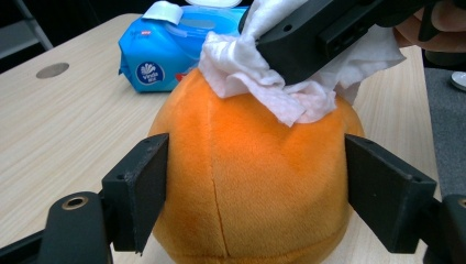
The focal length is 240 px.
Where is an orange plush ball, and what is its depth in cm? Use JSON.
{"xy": [257, 209], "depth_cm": 6.9}
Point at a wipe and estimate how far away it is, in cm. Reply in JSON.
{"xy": [239, 74], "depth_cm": 8.5}
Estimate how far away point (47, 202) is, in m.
0.204
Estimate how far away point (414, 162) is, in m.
0.202
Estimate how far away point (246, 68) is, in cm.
8.4
